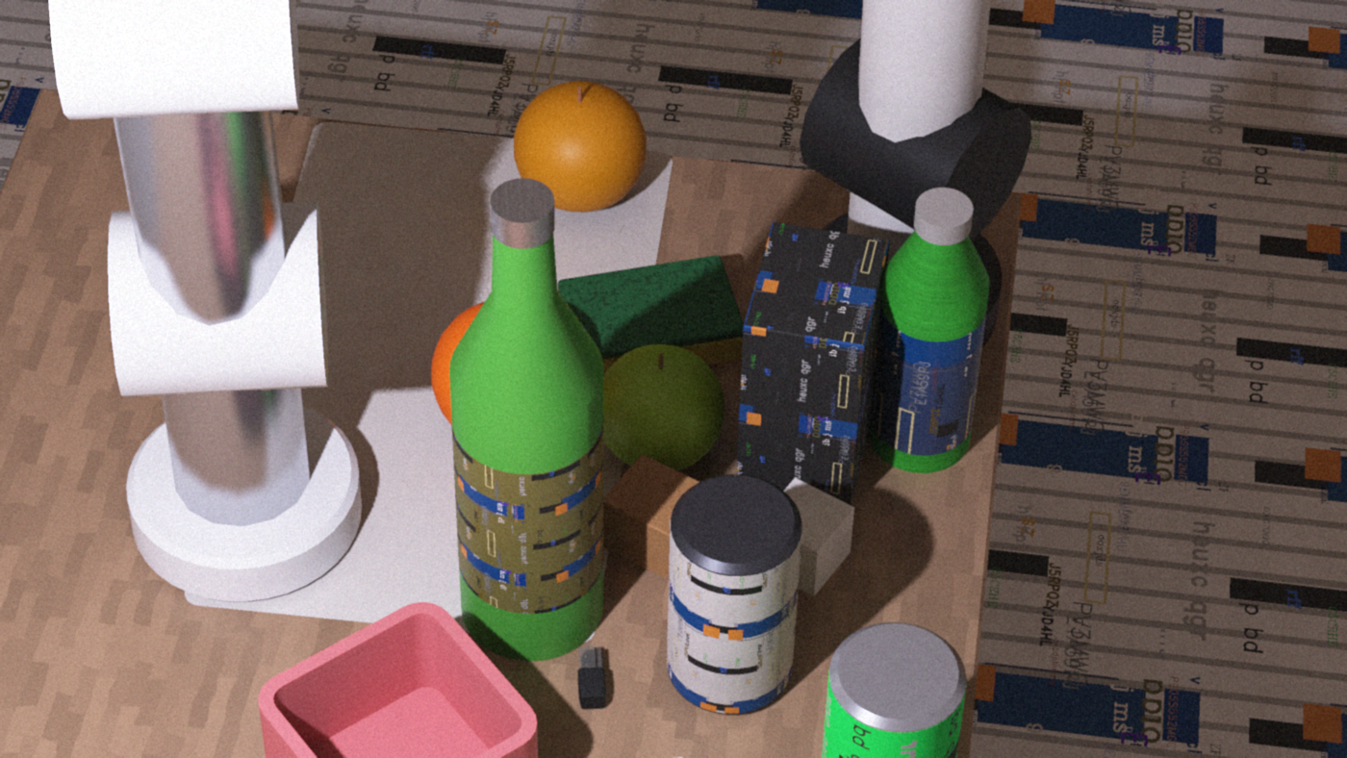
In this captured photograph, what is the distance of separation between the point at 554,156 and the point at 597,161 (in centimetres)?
2.5

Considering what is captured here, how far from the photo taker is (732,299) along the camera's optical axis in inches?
73.03

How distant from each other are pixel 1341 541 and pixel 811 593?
1.117 metres

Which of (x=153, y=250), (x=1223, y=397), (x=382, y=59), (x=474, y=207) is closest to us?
(x=153, y=250)

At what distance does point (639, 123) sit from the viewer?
75.28 inches

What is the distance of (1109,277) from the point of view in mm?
2952

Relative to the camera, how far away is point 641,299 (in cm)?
185.4

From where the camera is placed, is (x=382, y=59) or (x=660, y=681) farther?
(x=382, y=59)

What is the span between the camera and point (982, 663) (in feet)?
8.692

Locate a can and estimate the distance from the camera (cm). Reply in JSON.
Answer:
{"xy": [732, 593], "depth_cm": 160.9}

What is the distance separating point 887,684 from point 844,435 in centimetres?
22.3

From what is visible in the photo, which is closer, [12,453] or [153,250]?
[153,250]

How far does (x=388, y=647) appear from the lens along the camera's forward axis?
1.651m

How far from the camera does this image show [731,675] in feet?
5.440

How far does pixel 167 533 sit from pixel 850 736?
399 mm

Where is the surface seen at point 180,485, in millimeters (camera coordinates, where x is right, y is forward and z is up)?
(-262, 1724, -56)

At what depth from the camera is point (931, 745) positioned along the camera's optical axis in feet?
5.087

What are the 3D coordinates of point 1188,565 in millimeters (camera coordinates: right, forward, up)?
(433, 2724, -156)
